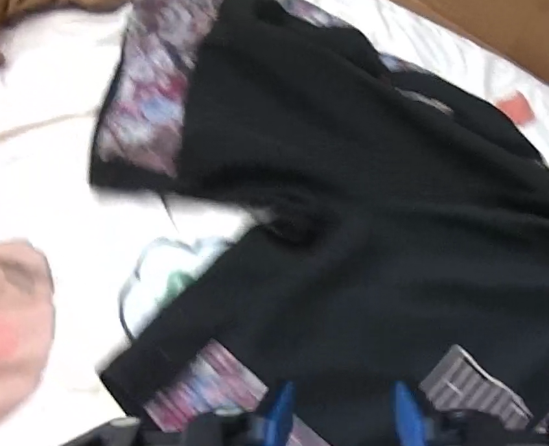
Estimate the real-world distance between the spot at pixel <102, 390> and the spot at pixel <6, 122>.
approx. 25.3 centimeters
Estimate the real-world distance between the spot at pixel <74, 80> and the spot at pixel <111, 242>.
approx. 17.4 centimeters
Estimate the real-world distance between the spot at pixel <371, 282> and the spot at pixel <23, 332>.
approx. 26.1 centimeters
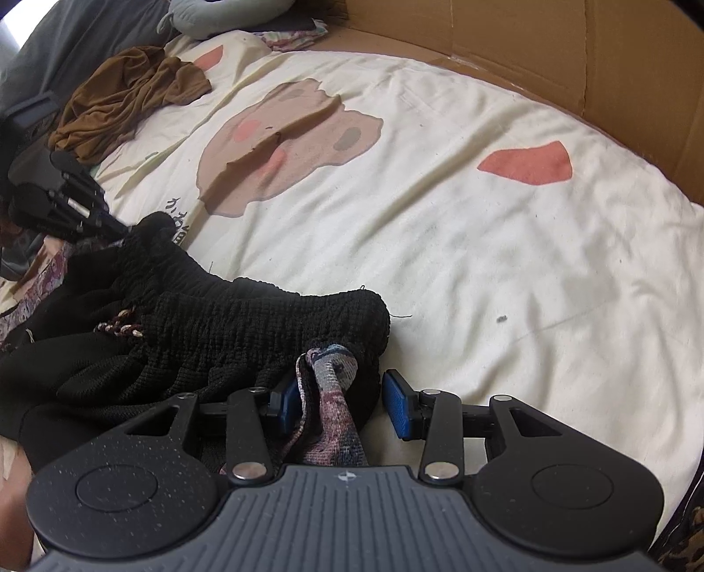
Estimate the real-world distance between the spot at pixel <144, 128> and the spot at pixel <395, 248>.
approx. 50.8 centimeters
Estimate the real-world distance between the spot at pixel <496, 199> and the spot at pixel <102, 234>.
approx. 32.3 centimeters
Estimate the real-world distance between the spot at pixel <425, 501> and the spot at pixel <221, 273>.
approx. 20.9 centimeters
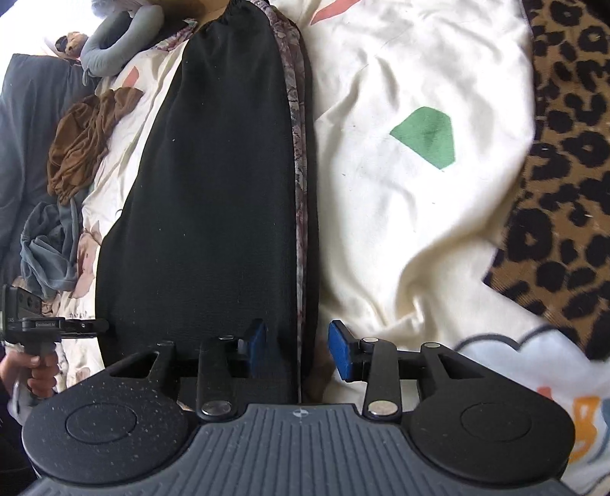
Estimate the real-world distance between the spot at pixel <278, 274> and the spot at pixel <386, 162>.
approx. 10.0 centimeters
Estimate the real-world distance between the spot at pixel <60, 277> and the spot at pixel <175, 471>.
approx. 65.8 centimeters
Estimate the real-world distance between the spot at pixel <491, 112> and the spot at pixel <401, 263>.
approx. 11.8 centimeters
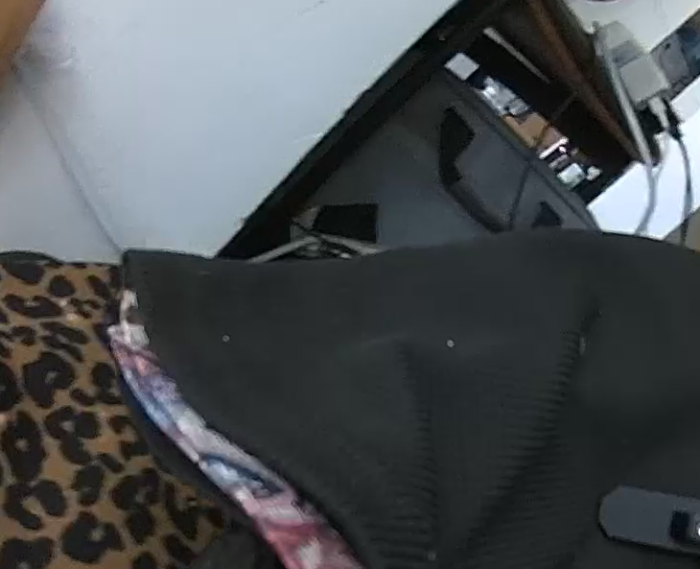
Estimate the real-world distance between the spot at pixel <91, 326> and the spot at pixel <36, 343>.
approx. 3.9 centimeters
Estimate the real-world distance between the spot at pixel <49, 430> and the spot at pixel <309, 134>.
approx. 22.9 centimeters
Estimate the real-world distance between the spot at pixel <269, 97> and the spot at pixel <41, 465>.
approx. 23.2 centimeters
